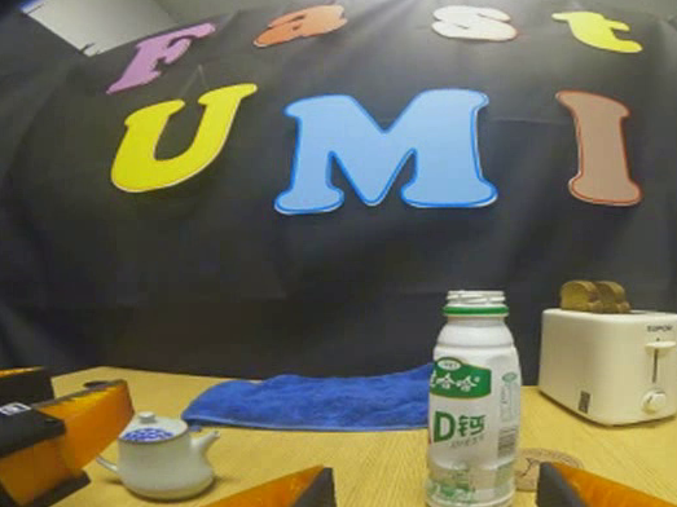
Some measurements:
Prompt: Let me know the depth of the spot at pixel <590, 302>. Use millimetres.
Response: Its depth is about 460 millimetres.

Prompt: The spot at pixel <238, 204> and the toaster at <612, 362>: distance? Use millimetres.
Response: Roughly 648 millimetres in a straight line.

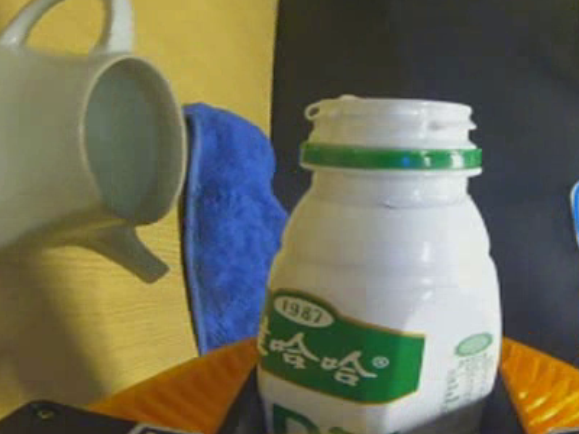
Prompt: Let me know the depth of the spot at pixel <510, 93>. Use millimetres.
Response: Its depth is about 493 millimetres.

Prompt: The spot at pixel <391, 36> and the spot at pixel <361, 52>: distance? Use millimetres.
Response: Roughly 51 millimetres in a straight line.

